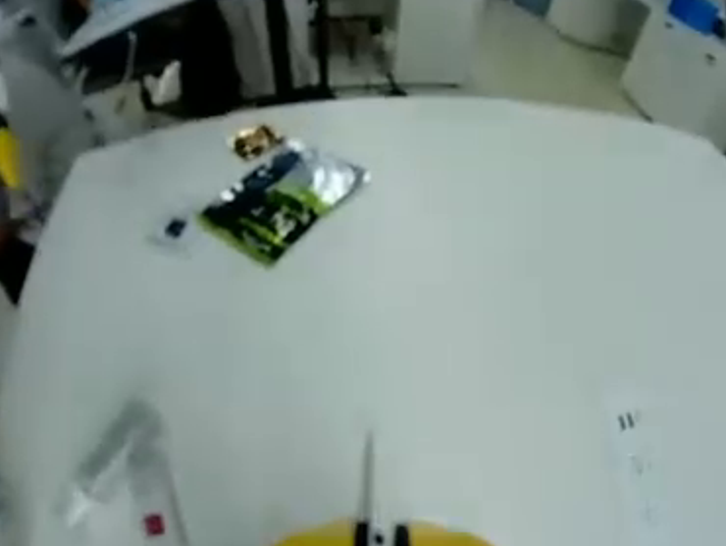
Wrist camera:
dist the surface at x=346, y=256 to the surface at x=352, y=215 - 53 mm
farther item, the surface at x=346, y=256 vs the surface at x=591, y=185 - The surface at x=591, y=185
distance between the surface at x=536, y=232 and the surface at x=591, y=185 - 141 mm
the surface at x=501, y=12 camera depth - 2988 mm
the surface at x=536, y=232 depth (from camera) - 397 mm
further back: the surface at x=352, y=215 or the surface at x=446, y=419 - The surface at x=352, y=215
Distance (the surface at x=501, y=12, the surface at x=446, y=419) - 3838 mm
